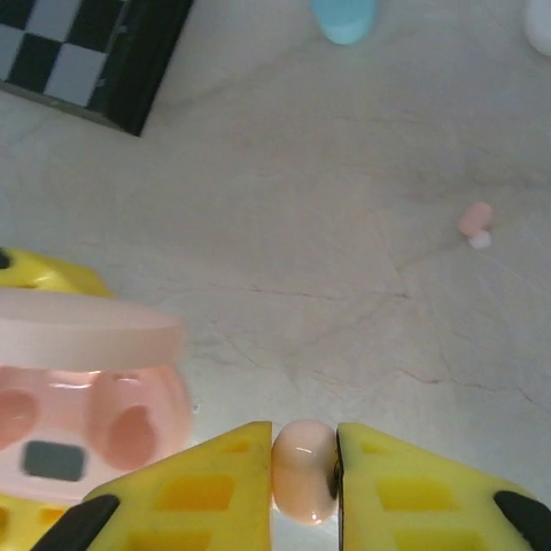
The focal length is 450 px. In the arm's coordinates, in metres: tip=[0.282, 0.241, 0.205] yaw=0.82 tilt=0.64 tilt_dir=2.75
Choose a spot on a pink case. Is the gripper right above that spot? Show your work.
Pink case: pixel (69, 398)
Going straight down, the gripper lands at: (304, 447)
Error right in the picture ≈ -0.058 m
Error up in the picture ≈ 0.008 m
Picture right, in the arm's axes = (cos(yaw), sin(yaw)) = (cos(0.82), sin(0.82)) = (0.682, 0.731)
Picture up, in the arm's axes = (-sin(yaw), cos(yaw)) = (-0.731, 0.682)
Move = error right · picture right + error up · picture up = -0.058 · (0.682, 0.731) + 0.008 · (-0.731, 0.682) = (-0.045, -0.037) m
Target = tip + move = (0.282, 0.241) + (-0.045, -0.037) = (0.237, 0.204) m
Distance to move = √((-0.045)² + (-0.037)²) = 0.058 m
Lined up (within 0.02 m)? 0.058 ≥ 0.02, so no
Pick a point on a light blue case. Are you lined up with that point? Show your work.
Light blue case: pixel (344, 20)
Going straight down, the gripper lands at: (304, 447)
Error right in the picture ≈ -0.014 m (measured in the arm's xy plane; from this camera angle, the point appears right of the landing spot)
Error up in the picture ≈ 0.223 m
Picture right, in the arm's axes = (cos(yaw), sin(yaw)) = (cos(0.82), sin(0.82)) = (0.682, 0.731)
Picture up, in the arm's axes = (-sin(yaw), cos(yaw)) = (-0.731, 0.682)
Move = error right · picture right + error up · picture up = -0.014 · (0.682, 0.731) + 0.223 · (-0.731, 0.682) = (-0.173, 0.142) m
Target = tip + move = (0.282, 0.241) + (-0.173, 0.142) = (0.109, 0.383) m
Distance to move = √((-0.173)² + 0.142²) = 0.224 m
Lined up (within 0.02 m)? 0.224 ≥ 0.02, so no
